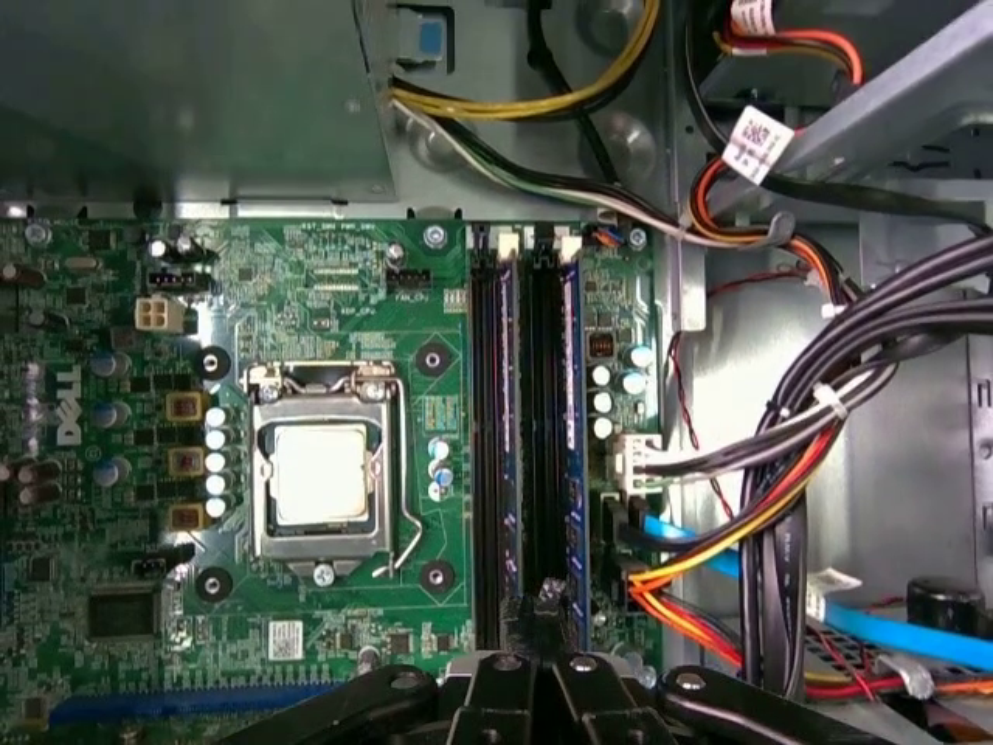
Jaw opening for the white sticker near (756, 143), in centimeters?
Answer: The white sticker near (756, 143): about 1.3cm.
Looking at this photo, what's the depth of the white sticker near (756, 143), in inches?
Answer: That's 6.1in.
